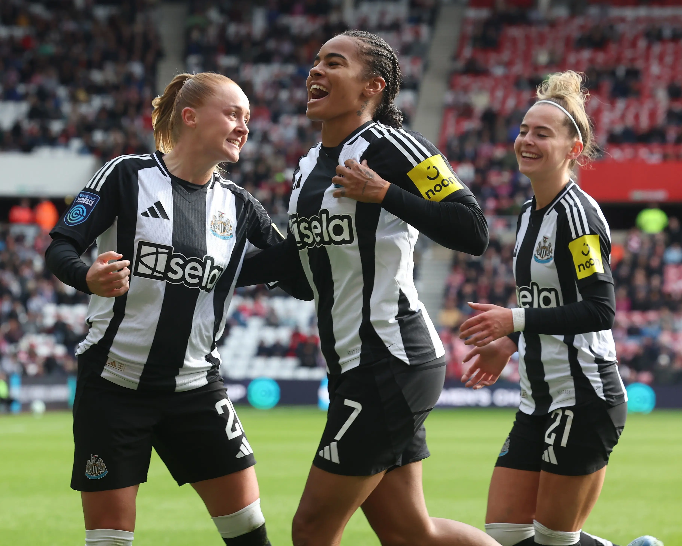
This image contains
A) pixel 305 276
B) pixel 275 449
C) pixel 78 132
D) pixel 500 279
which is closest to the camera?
pixel 305 276

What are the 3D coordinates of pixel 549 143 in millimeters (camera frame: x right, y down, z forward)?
(1027, -639, 8594)

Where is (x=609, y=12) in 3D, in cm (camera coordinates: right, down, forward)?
(903, -877, 5872)

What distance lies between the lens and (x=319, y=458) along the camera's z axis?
22.2ft

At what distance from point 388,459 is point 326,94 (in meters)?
1.59

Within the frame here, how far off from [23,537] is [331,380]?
613 centimetres

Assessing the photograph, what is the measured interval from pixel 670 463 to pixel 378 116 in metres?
14.7

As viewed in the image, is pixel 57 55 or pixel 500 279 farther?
pixel 57 55

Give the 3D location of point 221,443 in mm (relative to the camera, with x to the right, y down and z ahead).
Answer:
(-536, 766, 7840)

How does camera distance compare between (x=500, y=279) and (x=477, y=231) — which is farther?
(x=500, y=279)

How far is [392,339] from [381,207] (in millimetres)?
535

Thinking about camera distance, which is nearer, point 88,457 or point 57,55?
point 88,457

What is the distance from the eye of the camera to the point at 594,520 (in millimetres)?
14344

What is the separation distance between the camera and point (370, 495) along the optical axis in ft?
23.3

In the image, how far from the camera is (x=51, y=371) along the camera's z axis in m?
38.0

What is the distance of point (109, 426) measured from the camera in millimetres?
7523

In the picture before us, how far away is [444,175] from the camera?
695 cm

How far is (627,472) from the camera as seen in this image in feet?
66.3

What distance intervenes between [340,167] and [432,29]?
5437 centimetres

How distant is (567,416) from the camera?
8.15 meters

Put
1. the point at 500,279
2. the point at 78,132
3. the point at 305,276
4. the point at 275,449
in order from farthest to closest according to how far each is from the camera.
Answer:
the point at 78,132 → the point at 500,279 → the point at 275,449 → the point at 305,276

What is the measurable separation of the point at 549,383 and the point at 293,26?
167 ft

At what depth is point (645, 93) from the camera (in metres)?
51.6
